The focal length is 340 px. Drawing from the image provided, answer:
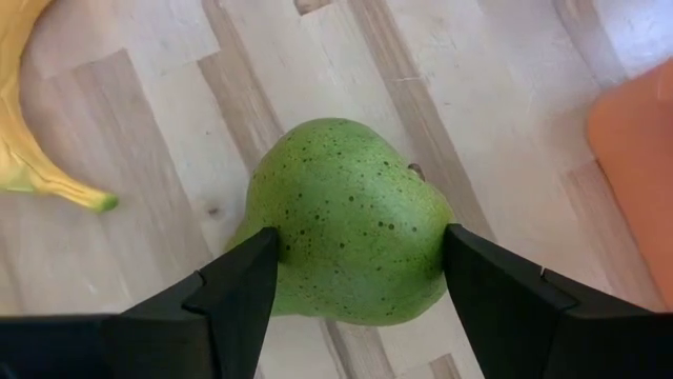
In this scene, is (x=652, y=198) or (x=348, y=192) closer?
(x=348, y=192)

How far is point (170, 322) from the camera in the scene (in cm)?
4.7

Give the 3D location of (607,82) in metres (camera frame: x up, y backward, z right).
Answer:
(0.054, -0.175, 0.140)

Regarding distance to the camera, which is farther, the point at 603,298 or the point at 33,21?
the point at 33,21

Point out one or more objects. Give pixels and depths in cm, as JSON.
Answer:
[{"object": "green speckled pear", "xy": [352, 227], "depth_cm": 10.0}]

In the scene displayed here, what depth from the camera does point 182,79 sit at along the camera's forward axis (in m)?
0.171

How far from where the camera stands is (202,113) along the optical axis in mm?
170

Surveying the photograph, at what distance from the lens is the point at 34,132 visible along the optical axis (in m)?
0.169

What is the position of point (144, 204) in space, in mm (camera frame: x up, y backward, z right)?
(-8, -168, -93)

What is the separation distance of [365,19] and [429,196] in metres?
0.110

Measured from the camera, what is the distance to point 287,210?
0.106m

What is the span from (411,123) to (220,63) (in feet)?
0.329

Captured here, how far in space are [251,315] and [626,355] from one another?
0.068 metres

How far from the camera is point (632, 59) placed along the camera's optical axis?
0.576 ft

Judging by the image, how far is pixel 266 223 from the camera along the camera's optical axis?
0.366 feet

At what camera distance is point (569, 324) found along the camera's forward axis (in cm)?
5.7

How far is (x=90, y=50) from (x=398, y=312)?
0.621ft

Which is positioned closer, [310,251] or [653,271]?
[310,251]
